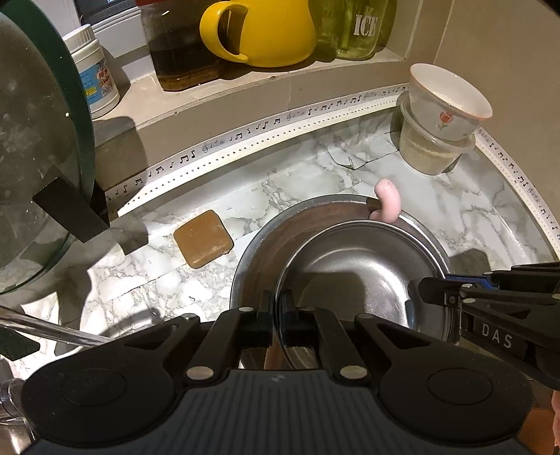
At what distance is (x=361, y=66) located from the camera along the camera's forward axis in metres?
0.24

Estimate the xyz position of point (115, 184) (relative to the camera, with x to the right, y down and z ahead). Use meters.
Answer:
(-0.144, -0.044, 0.201)

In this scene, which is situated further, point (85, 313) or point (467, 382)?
point (85, 313)

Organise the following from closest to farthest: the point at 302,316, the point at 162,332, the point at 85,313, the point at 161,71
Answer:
the point at 162,332, the point at 302,316, the point at 161,71, the point at 85,313

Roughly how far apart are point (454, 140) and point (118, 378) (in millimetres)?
348

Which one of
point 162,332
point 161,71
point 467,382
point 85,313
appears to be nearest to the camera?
point 467,382

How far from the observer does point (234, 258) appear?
0.24 metres

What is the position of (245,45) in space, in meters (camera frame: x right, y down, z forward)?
(-0.028, -0.165, 0.186)

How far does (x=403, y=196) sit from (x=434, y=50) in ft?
0.76

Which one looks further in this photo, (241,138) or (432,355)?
(241,138)

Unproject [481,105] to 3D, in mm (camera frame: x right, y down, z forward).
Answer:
(243, -154, 217)

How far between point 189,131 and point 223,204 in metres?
0.09

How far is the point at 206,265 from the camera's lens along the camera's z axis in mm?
240

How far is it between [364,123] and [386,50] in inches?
4.47

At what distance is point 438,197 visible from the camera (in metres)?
0.29

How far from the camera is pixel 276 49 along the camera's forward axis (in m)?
0.19

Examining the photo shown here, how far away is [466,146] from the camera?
247 millimetres

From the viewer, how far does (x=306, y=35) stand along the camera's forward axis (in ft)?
0.62

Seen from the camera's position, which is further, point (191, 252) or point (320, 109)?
point (320, 109)

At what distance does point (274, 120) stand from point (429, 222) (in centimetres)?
20.4

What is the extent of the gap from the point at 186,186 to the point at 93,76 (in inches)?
5.62

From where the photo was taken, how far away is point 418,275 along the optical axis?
17.6 cm

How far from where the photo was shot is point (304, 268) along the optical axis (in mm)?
169
